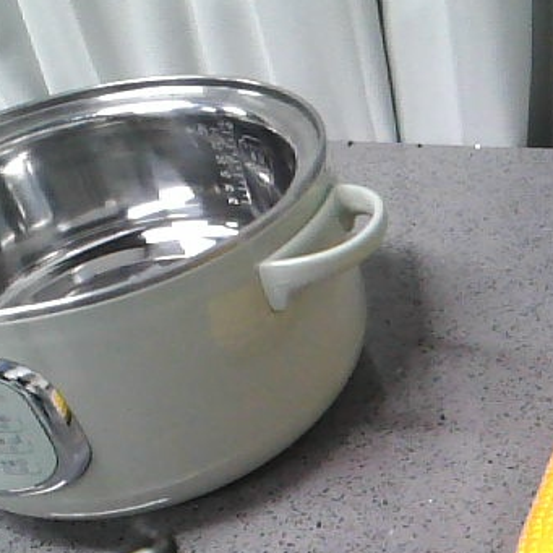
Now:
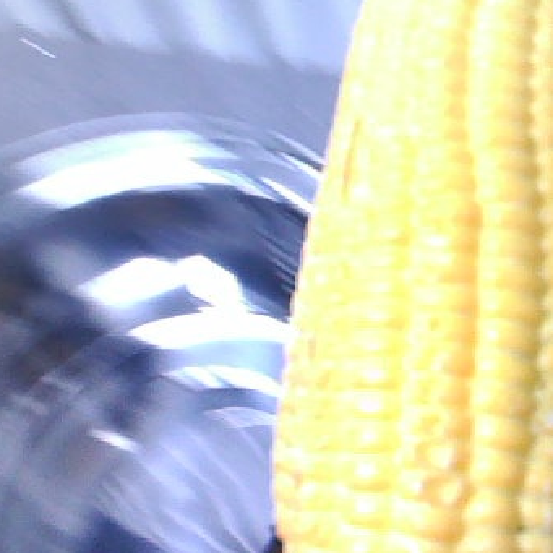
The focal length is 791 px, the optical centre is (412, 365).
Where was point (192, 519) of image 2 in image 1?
hidden
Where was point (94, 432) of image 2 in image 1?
hidden
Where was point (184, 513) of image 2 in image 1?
hidden
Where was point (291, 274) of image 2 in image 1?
[231, 178]
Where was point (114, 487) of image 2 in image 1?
hidden
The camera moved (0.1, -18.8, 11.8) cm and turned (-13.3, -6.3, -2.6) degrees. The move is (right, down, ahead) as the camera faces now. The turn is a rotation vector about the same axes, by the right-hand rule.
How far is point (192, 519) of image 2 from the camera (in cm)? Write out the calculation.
Same point in image 1: hidden, so can't triangulate
Depth ≈ 35.0 cm
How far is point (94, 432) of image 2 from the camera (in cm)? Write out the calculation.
Same point in image 1: hidden, so can't triangulate
Depth ≈ 36.3 cm
